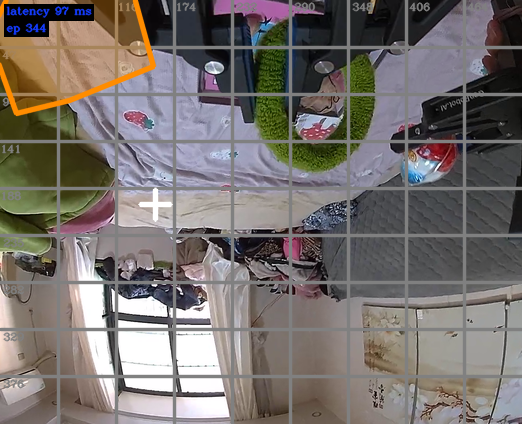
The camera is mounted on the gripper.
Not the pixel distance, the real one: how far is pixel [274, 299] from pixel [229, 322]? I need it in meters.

approx. 0.57 m

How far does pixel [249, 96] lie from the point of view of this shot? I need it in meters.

approx. 0.09 m

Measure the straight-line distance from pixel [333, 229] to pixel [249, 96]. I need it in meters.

approx. 1.61 m

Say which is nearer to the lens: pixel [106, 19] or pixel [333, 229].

pixel [106, 19]

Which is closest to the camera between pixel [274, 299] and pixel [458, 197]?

pixel [458, 197]

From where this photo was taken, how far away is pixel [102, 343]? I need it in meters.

approx. 2.34 m

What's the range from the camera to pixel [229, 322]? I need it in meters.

approx. 2.34 m

